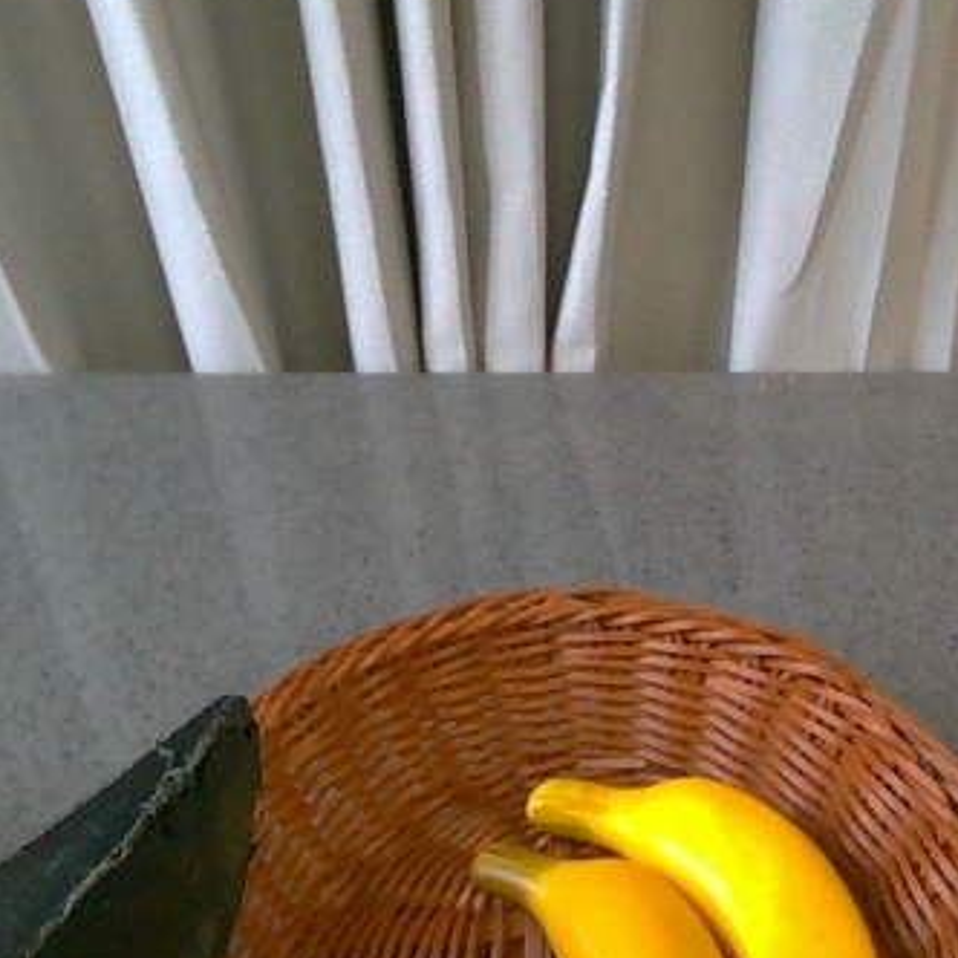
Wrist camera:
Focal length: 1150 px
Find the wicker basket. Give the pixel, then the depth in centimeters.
(x=670, y=653), 37.6 centimetres
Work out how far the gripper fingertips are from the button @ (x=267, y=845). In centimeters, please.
I can't see the button here.
